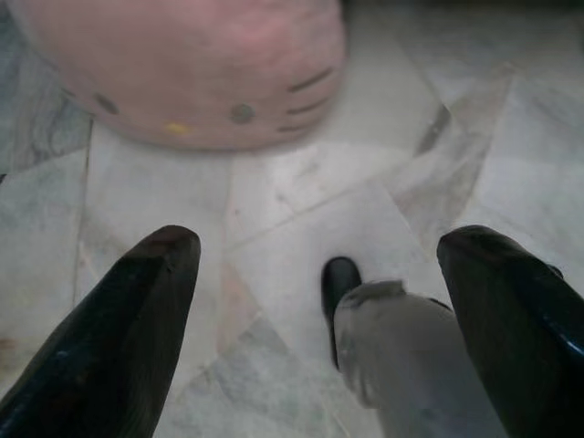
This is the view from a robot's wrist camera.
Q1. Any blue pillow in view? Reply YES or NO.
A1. NO.

